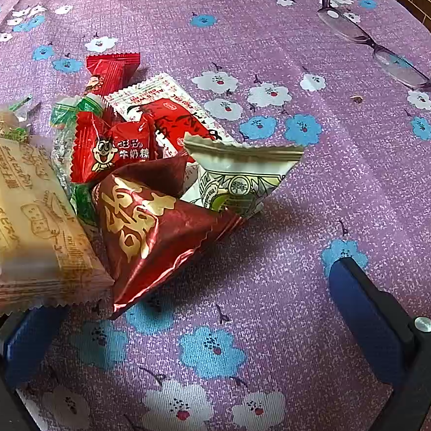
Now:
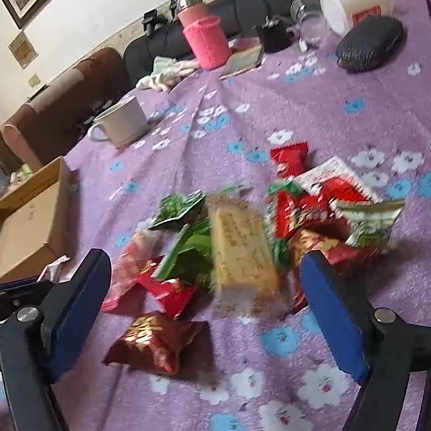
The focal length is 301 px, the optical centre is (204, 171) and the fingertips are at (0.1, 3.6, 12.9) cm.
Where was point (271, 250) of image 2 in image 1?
[68, 200]
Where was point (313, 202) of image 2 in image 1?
[130, 132]
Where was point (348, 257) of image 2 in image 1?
[202, 226]
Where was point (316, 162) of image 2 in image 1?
[142, 78]
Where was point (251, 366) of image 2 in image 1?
[65, 383]
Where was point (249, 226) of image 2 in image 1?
[34, 164]
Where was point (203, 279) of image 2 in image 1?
out of view
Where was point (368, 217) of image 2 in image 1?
[239, 169]
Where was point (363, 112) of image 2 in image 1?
[213, 29]
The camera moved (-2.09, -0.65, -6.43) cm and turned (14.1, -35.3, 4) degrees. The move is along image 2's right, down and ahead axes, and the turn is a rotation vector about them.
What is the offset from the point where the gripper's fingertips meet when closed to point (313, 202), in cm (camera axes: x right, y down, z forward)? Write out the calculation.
In image 1: (130, 132)
Lens distortion: too large to triangulate
Estimated depth ≈ 18.9 cm
Right of the camera ≈ 7.2 cm
Down from the camera ≈ 2.0 cm
Offset = (right, down, depth) − fingertips = (7.2, 2.0, 18.9) − (0.1, 3.6, 12.9) = (7.1, -1.6, 6.0) cm
Between the fingers? no
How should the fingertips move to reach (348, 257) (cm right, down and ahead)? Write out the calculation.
In image 1: (202, 226)
Lens distortion: too large to triangulate
Estimated depth ≈ 13.5 cm
Right of the camera ≈ 7.3 cm
Down from the camera ≈ 4.3 cm
Offset = (right, down, depth) − fingertips = (7.3, 4.3, 13.5) − (0.1, 3.6, 12.9) = (7.2, 0.7, 0.6) cm
Between the fingers? no
